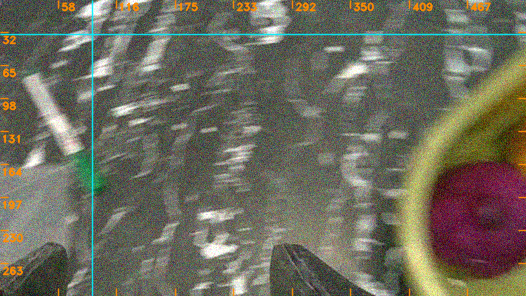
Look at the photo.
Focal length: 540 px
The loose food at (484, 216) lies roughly 0.250 meters from the fingertips.
